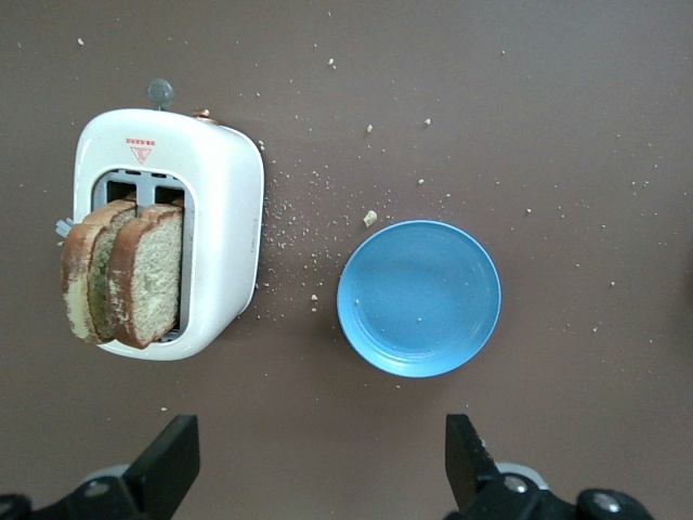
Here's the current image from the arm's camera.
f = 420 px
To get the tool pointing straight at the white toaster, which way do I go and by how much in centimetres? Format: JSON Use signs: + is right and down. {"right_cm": -14.3, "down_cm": -13.6}
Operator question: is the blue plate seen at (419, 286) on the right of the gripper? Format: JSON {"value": true}
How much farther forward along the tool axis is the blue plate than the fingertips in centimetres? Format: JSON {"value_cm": 35.9}
